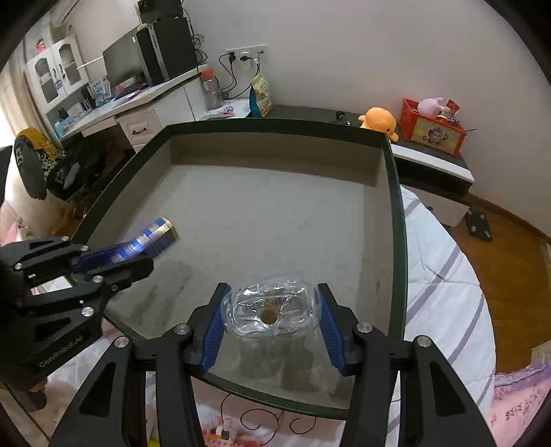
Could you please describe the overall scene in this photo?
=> A black robotic gripper with blue-lined fingers holds a clear, rounded object over a large, shallow grey tray with a dark rim. Another black gripper reaches in from the left, holding a small blue item. The setting is a room with a pale wall, a desk in the background and a wooden floor on the right.
How big is the depth gap between pixel (190, 110) and the orange plush near (379, 120)? Answer in centimetres. No need to be exact. Number only.
=> 22
Check if pixel (228, 79) is closer to camera than the red crate near (434, 127). (yes/no)
=> no
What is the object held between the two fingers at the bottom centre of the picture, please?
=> It is a clear, shiny, rounded object that looks like a transparent container, with a small brown spot visible in it.
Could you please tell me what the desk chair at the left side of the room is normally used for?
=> It is normally used for sitting on while working at a desk.
The orange plush near (379, 120) from pixel (190, 110), distance? Answer in centimetres. No need to be exact. Number only.
=> 92
